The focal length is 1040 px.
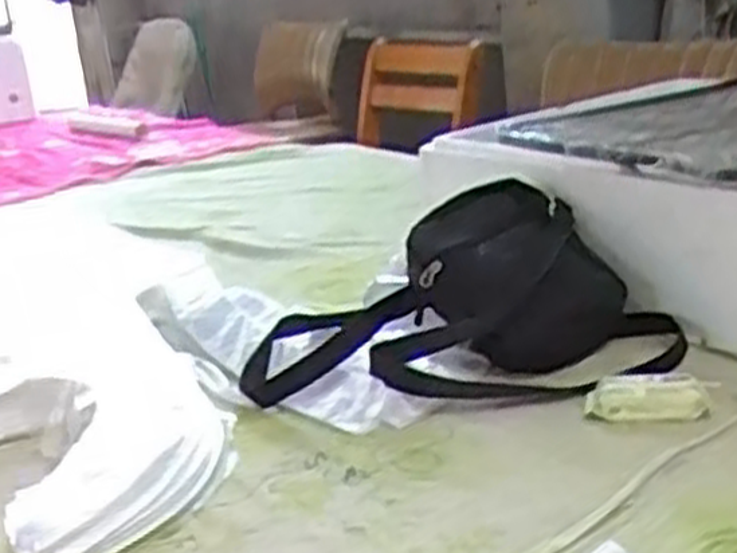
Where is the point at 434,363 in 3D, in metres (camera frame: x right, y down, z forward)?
(0.057, 0.075, 0.903)

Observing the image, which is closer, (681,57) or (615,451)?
(615,451)

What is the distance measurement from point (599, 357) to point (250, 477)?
32.0cm

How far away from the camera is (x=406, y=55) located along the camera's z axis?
2419 millimetres

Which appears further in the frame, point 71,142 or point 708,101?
point 71,142

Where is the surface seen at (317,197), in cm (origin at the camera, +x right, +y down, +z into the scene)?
(-7.3, -11.2, 148.8)

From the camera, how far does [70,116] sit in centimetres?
221.7

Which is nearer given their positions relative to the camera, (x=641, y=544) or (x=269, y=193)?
(x=641, y=544)

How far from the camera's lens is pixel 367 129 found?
2.87 metres

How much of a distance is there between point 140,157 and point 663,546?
1454 millimetres

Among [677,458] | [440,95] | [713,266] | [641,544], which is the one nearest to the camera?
[641,544]

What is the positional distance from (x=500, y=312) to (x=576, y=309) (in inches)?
2.86

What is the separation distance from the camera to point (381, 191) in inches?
56.35

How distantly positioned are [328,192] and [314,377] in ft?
2.05

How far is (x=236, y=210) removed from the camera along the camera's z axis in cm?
157.3

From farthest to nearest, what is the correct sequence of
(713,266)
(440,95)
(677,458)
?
(440,95)
(713,266)
(677,458)

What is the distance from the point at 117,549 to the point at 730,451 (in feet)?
1.44

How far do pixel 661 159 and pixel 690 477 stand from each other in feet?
0.96

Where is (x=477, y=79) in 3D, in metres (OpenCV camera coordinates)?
(0.265, -0.479, 2.520)

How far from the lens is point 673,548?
0.65 m

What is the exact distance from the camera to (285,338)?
96.9 centimetres

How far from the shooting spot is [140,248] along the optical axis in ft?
4.55

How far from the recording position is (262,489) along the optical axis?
785 mm
